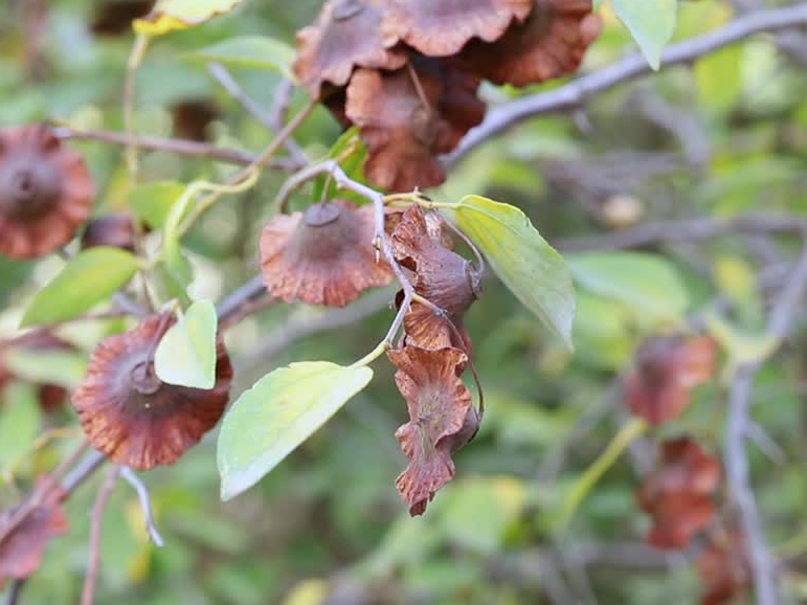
the cup-shaped seed pod at [146, 400] distance from viewpoint: 30 cm
the point at [536, 15]-the ruffled brown pod at [430, 419] closer to camera: The ruffled brown pod at [430, 419]
distance camera to the yellow-green leaf at [281, 419]: 27 cm
depth reading for the point at [394, 150]: 30 cm
depth at the point at [341, 279]: 29 cm
the point at [381, 37] z-depth: 31 cm
